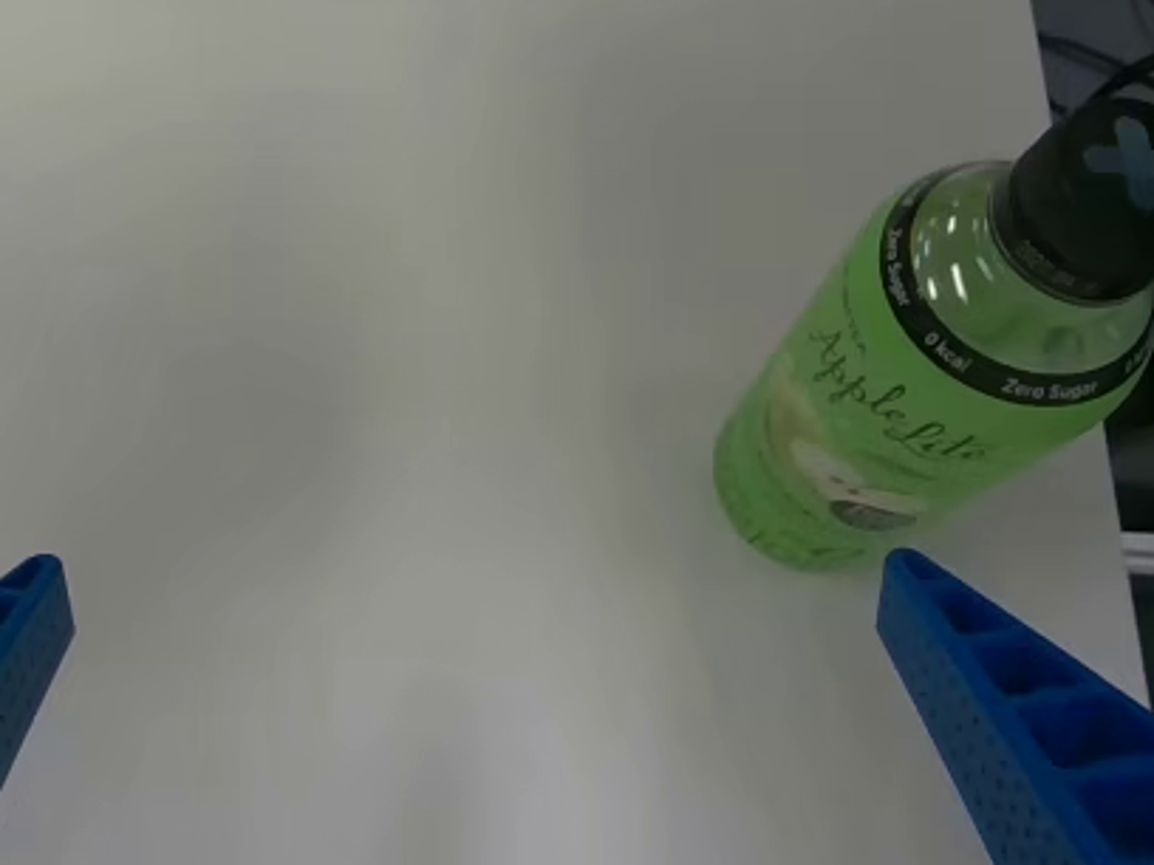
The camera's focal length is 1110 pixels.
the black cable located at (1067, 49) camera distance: 1375 millimeters
